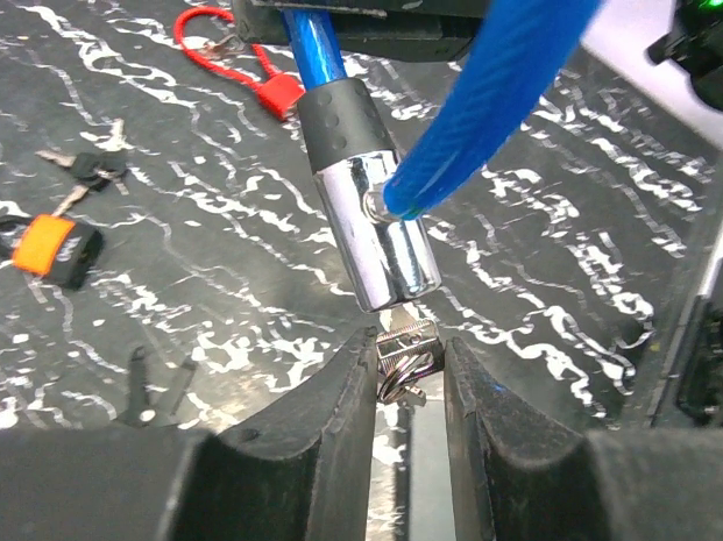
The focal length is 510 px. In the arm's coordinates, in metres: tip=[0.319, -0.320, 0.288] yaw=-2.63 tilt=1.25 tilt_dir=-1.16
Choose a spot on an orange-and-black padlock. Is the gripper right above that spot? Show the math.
Orange-and-black padlock: pixel (55, 247)
Going straight down, the gripper lands at: (410, 343)
Error right in the picture: about -0.190 m
Error up in the picture: about 0.111 m
Picture right, in the arm's axes = (cos(yaw), sin(yaw)) = (cos(-2.63), sin(-2.63)) = (-0.872, -0.490)
Picture up, in the arm's axes = (-sin(yaw), cos(yaw)) = (0.490, -0.872)
Move = error right * picture right + error up * picture up = -0.190 * (-0.872, -0.490) + 0.111 * (0.490, -0.872) = (0.220, -0.004) m
Goal = tip + move = (0.319, -0.320) + (0.220, -0.004) = (0.539, -0.324) m
Distance to move = sqrt(0.220^2 + (-0.004)^2) = 0.220 m
Lined up (within 0.02 m)? 0.220 >= 0.02, so no
